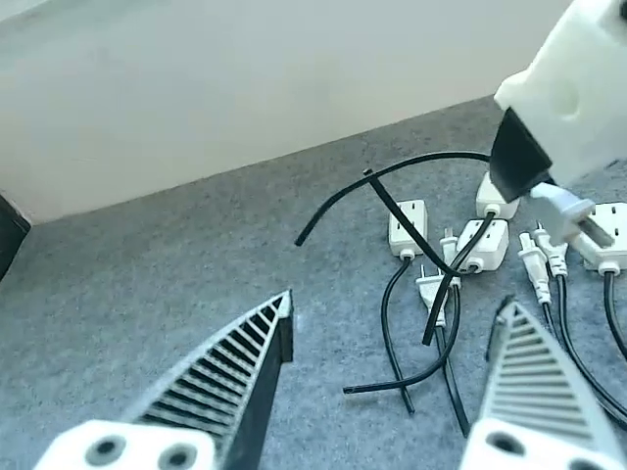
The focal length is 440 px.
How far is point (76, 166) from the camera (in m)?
0.546
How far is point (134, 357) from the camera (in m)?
0.370
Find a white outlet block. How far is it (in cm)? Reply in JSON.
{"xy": [610, 215], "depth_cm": 29.0}
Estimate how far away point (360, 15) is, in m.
0.426
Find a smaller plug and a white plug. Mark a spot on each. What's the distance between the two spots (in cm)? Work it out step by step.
Smaller plug: at (534, 259), depth: about 30.0 cm
White plug: at (404, 247), depth: about 34.4 cm
Gap across the image: about 7.9 cm
Depth gap = 34.4 - 30.0 = 4.4 cm
Distance = sqrt(gap across the image^2 + depth gap^2) = sqrt(7.9^2 + 4.4^2) = 9.0 cm
